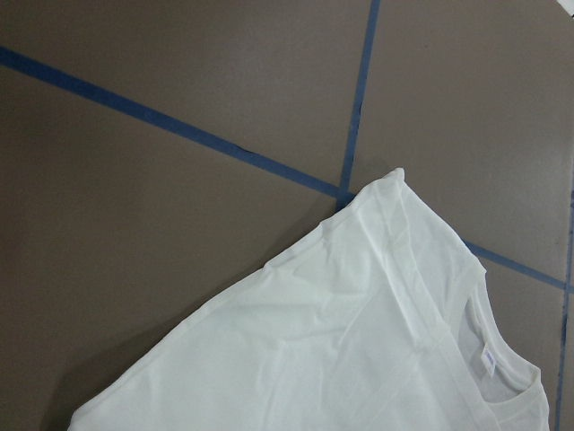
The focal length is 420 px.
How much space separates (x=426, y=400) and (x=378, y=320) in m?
0.101

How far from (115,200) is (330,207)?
6.56 inches

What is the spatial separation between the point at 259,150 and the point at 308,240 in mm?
78

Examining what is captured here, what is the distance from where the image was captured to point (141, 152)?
0.262m

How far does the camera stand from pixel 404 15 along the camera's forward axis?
16.17 inches

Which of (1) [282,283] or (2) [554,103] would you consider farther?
(2) [554,103]

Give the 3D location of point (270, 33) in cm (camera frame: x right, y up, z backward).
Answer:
(-1.3, 14.3, -32.4)

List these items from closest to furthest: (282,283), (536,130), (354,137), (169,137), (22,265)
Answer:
1. (22,265)
2. (169,137)
3. (282,283)
4. (354,137)
5. (536,130)

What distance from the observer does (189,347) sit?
270 millimetres

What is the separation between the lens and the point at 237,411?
28.6cm

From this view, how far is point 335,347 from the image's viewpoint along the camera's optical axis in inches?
13.22

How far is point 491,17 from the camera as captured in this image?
1.629 feet

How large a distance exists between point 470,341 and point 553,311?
182mm

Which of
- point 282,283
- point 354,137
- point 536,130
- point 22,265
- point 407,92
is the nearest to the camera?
point 22,265

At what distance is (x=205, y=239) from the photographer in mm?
282

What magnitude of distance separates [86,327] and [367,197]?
23.5 cm

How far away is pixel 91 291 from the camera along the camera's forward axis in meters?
0.243

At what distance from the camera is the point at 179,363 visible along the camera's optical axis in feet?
0.874

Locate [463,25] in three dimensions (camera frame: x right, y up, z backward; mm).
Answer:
(196, 214, -464)

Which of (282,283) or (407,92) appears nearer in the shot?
(282,283)

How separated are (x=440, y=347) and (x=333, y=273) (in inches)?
6.12

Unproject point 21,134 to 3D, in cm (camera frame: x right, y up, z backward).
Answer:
(-14.7, 4.6, -23.0)

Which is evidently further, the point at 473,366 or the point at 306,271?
the point at 473,366
